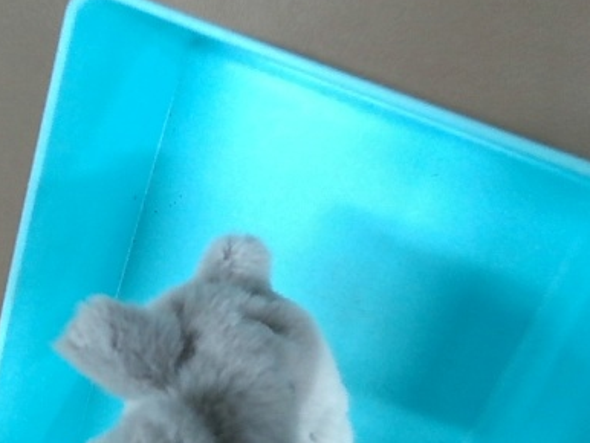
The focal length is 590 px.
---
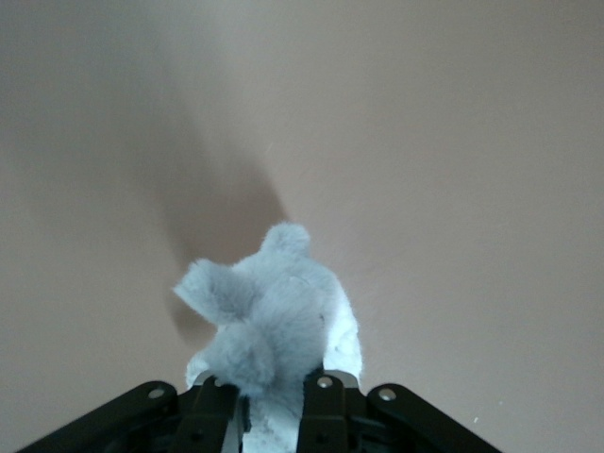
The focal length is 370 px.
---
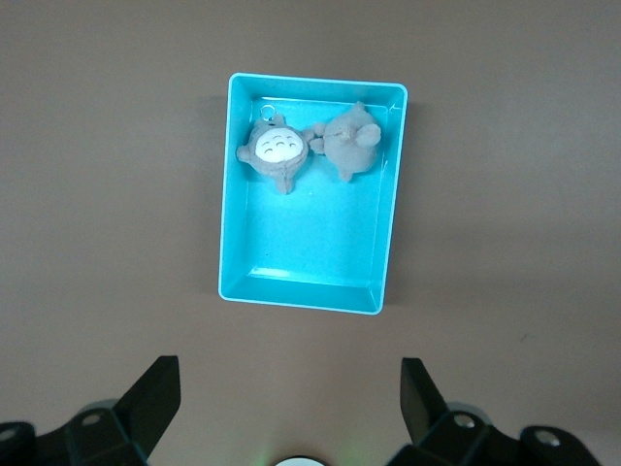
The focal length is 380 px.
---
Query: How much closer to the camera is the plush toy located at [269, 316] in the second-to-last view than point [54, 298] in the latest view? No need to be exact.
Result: 0.55 metres
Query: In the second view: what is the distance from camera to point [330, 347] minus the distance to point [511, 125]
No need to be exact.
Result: -0.11 metres
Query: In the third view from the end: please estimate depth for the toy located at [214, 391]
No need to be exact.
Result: 0.13 metres
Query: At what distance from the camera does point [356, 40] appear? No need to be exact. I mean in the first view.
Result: 0.30 metres
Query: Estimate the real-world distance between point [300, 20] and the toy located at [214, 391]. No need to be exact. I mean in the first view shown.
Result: 0.22 metres
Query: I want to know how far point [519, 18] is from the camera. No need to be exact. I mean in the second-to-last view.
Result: 0.23 metres
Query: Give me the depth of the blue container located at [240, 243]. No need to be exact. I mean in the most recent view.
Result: 0.62 metres
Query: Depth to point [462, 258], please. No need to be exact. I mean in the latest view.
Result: 0.63 metres
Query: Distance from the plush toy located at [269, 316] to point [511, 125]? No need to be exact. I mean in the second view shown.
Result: 0.22 metres
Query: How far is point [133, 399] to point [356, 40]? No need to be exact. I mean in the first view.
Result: 0.22 metres
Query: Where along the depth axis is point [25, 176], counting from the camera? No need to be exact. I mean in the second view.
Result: 0.20 metres
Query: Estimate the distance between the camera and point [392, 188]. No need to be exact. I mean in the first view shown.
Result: 0.31 metres
